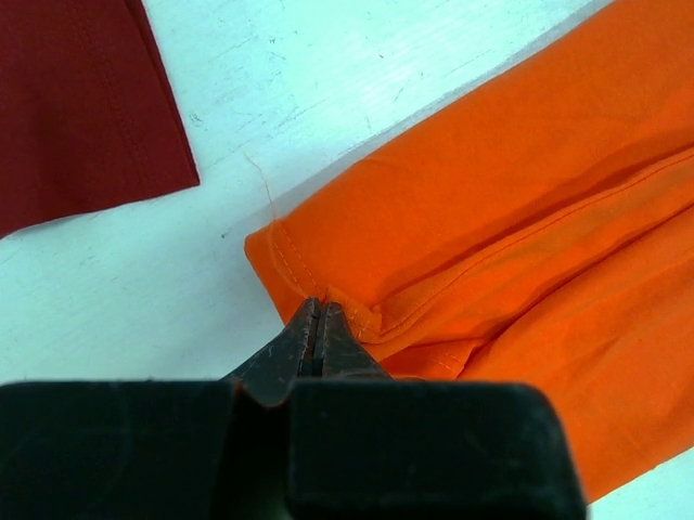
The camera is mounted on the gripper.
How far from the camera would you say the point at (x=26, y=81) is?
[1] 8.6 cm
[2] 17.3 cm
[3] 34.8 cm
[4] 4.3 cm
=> 2
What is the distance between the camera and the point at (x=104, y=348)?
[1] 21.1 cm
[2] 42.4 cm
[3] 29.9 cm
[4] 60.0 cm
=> 1
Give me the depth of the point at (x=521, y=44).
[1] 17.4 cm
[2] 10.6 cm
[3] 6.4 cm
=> 1
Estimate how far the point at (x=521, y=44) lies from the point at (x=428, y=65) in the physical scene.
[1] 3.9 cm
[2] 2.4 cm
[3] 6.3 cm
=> 1
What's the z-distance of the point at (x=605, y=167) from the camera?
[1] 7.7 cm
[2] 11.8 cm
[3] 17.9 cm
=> 3
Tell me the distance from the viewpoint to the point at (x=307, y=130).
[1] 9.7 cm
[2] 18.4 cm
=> 2
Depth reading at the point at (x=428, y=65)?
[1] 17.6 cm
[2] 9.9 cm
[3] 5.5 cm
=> 1
